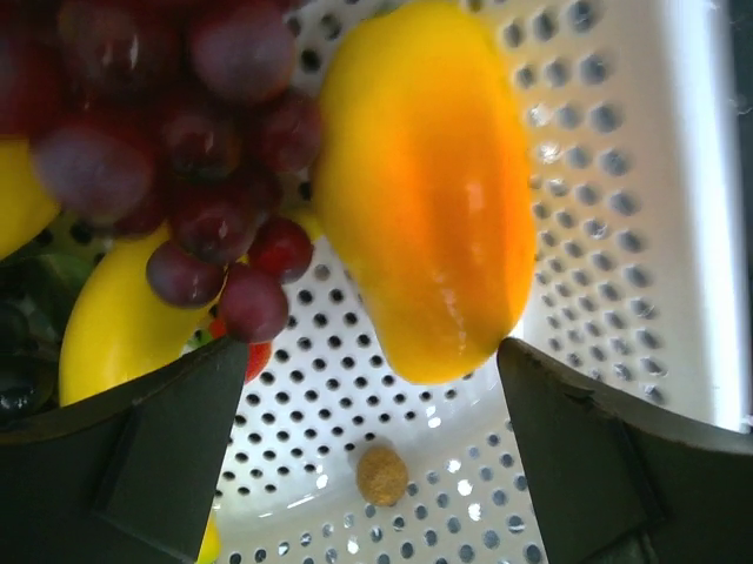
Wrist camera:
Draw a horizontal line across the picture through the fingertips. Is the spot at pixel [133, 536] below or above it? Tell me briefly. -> The spot at pixel [133, 536] appears below the fingertips in the picture.
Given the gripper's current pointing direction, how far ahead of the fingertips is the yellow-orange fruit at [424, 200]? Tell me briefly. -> It's 1.2 centimeters.
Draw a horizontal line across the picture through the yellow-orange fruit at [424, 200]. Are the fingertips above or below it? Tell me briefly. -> The fingertips appear below the yellow-orange fruit at [424, 200] in the picture.
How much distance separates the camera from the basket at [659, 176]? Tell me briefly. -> Somewhere near 10.1 centimeters.
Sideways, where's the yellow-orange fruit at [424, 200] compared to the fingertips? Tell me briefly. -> Something like 1.4 centimeters right.
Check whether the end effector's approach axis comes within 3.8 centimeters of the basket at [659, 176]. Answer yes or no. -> no
